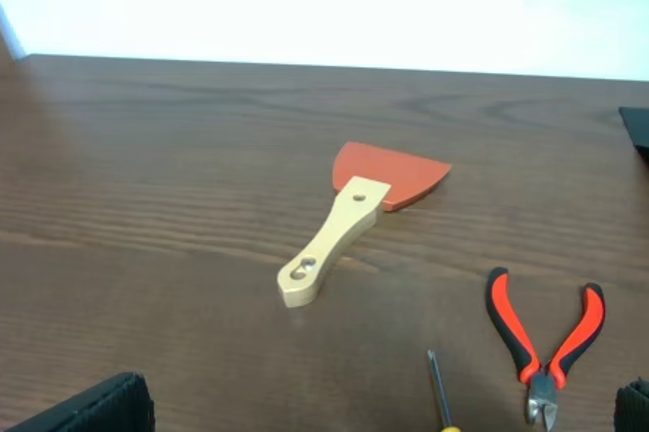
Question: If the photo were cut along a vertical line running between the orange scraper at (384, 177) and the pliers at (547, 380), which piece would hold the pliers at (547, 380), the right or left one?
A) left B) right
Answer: B) right

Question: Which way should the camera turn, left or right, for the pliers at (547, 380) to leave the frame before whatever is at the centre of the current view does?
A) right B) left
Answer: B) left

